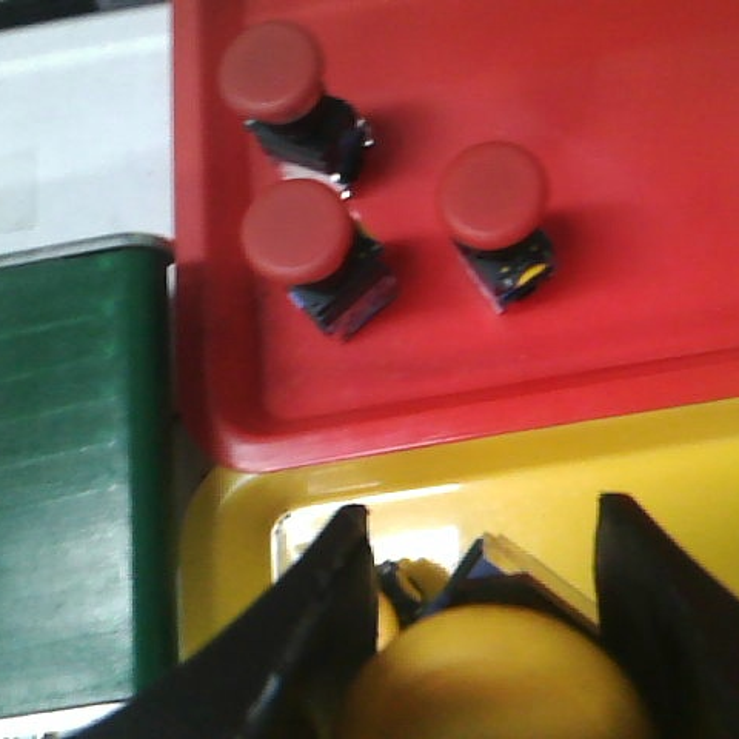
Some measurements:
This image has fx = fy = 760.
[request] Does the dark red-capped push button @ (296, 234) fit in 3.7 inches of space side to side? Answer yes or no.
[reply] yes
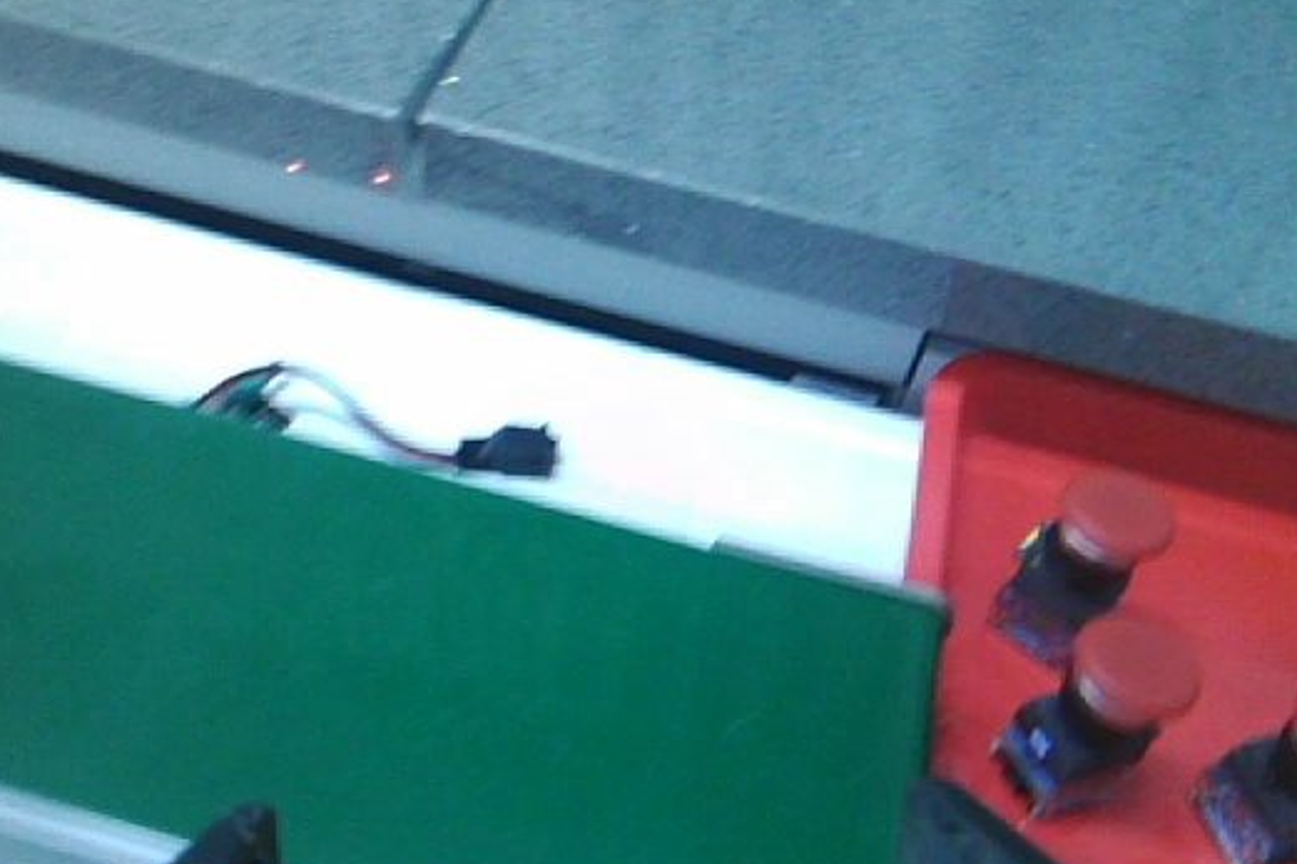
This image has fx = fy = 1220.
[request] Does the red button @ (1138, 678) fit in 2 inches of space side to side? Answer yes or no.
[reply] yes
